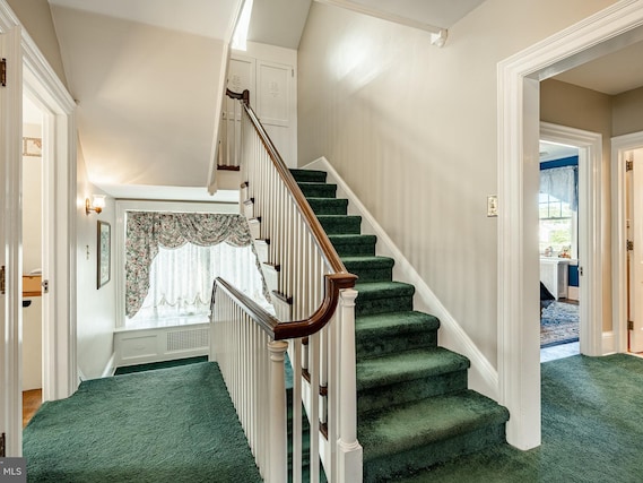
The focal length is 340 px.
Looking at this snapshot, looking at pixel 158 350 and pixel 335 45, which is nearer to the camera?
pixel 335 45

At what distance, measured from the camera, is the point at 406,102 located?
2.89m

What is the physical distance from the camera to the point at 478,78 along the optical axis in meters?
2.22

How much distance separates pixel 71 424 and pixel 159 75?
8.33ft

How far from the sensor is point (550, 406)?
2445 mm

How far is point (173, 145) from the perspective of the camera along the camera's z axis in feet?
10.3

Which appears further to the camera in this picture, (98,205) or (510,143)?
(98,205)

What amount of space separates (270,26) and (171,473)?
5.37m

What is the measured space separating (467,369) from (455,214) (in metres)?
1.03

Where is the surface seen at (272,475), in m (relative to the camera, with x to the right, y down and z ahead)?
(-0.20, 0.94, 1.36)

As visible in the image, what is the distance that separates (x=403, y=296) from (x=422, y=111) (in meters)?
1.47

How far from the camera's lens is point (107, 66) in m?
2.47

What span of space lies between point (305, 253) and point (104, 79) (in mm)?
2111

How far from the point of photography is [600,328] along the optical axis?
3.40 meters

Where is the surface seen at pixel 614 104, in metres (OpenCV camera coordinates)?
(2.89, -1.35, 3.45)

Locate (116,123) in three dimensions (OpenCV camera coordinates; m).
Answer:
(-1.73, -1.00, 2.80)

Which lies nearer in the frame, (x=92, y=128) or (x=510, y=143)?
(x=510, y=143)

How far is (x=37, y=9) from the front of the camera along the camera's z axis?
1906mm

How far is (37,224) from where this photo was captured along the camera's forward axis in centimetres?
332

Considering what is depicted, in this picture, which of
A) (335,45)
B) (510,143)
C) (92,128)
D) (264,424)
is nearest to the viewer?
(264,424)

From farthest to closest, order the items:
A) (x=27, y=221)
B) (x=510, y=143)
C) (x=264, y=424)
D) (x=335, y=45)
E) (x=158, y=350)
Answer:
(x=158, y=350) > (x=335, y=45) > (x=27, y=221) > (x=510, y=143) > (x=264, y=424)

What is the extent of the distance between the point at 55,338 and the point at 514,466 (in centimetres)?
302

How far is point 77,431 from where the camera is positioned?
1989mm
